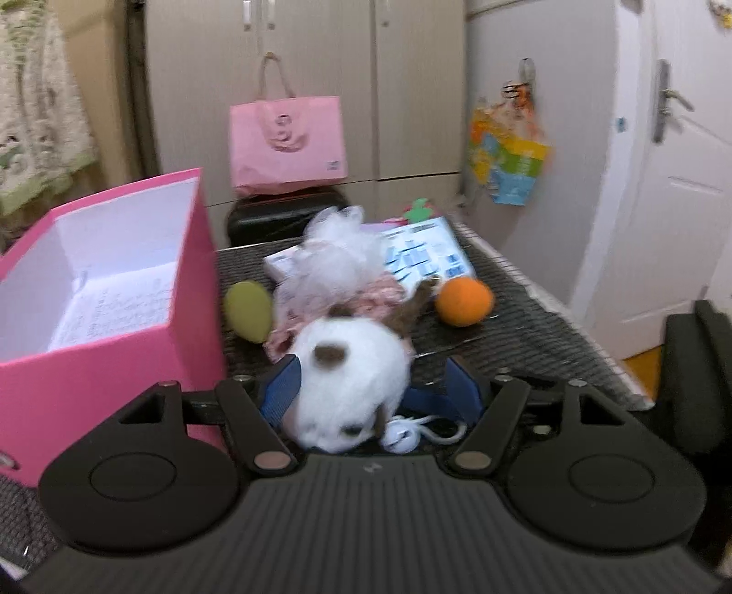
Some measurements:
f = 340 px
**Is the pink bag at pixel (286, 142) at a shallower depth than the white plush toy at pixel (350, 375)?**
no

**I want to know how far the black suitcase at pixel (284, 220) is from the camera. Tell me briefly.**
I'd say 0.876 m.

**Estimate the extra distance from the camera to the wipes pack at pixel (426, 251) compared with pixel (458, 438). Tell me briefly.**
0.124 m farther.

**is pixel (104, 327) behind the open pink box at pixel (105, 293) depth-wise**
no

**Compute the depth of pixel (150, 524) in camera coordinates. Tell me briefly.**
Roughly 0.037 m.

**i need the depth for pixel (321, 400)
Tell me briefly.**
I'd estimate 0.142 m.

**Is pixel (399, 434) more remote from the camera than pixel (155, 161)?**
no

